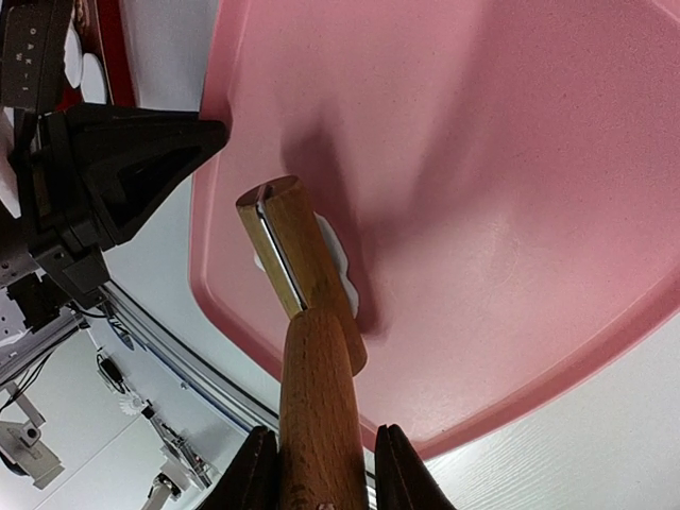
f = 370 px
measured distance the dough at column 342, row 262 to the point at column 298, row 259: 35 millimeters
Distance (the point at column 315, row 458, the point at column 621, row 156): 128 millimeters
the dough at column 342, row 262 observed depth: 178 millimeters
the point at column 73, row 375 minus the point at column 543, row 430 depth: 1178 millimeters
viewer distance to the point at column 621, row 156: 90 millimeters
which farther the point at column 315, row 458 or the point at column 327, row 320: the point at column 327, row 320
